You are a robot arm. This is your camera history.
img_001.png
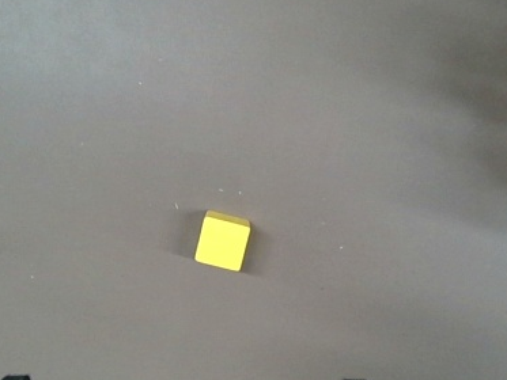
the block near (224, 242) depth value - 55 centimeters
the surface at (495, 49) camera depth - 58 centimeters
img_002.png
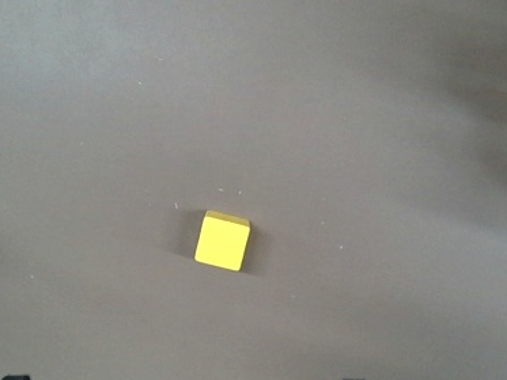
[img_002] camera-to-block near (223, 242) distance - 55 centimeters
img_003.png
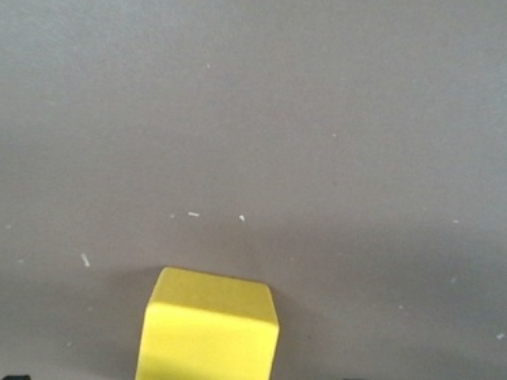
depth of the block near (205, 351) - 19 centimeters
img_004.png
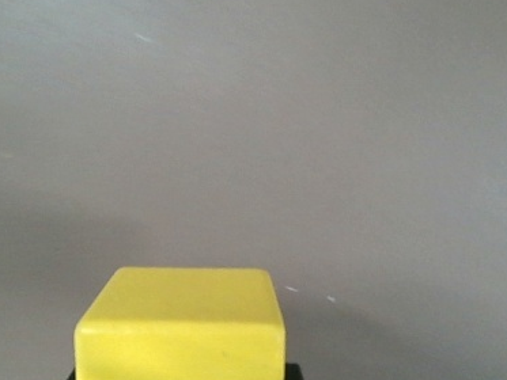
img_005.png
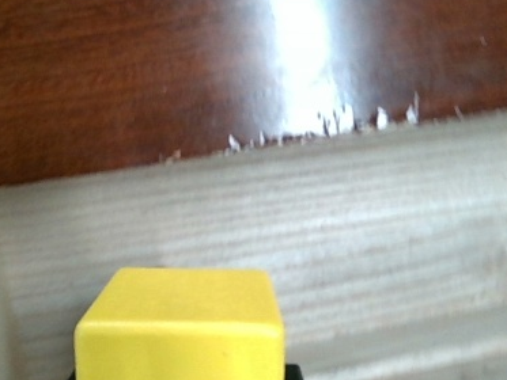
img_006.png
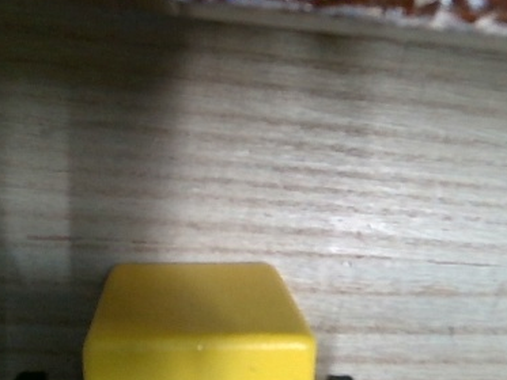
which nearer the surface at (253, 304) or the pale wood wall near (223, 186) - the surface at (253, 304)
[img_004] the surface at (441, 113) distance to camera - 27 centimeters
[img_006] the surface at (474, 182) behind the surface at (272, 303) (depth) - 3 centimeters
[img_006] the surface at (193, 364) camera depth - 11 centimeters
